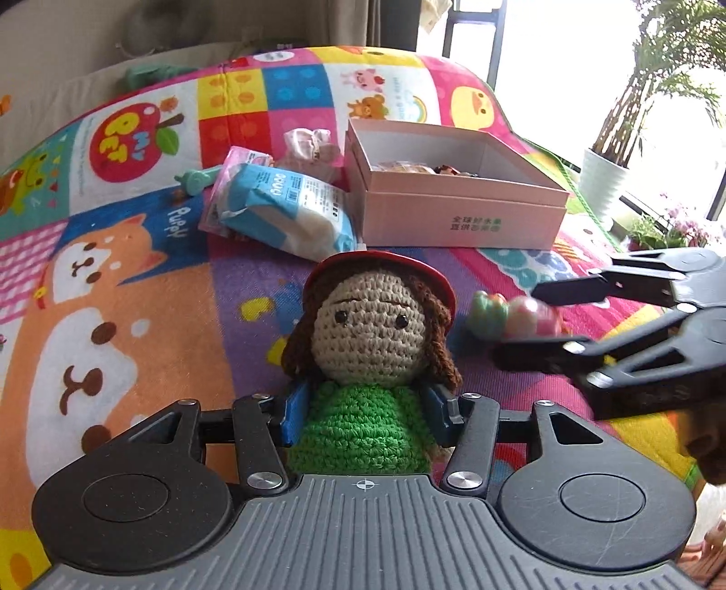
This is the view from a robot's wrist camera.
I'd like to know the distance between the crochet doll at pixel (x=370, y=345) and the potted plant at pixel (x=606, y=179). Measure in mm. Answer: Going straight from the crochet doll at pixel (x=370, y=345) to the potted plant at pixel (x=606, y=179) covers 1833 mm.
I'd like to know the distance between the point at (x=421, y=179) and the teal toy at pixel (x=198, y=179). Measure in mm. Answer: Going straight from the point at (x=421, y=179) to the teal toy at pixel (x=198, y=179) covers 254 mm.
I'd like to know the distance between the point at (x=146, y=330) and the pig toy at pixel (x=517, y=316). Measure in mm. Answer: Going straight from the point at (x=146, y=330) to the pig toy at pixel (x=517, y=316) covers 239 mm.
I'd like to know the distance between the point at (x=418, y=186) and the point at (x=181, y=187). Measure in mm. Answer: Going straight from the point at (x=418, y=186) to the point at (x=181, y=187) covers 267 mm.
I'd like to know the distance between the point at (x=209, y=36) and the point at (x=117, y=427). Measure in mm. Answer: Going straight from the point at (x=209, y=36) to the point at (x=117, y=427) covers 1237 mm.
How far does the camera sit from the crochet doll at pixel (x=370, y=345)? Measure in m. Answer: The camera sees the crochet doll at pixel (x=370, y=345) at a depth of 0.13 m.
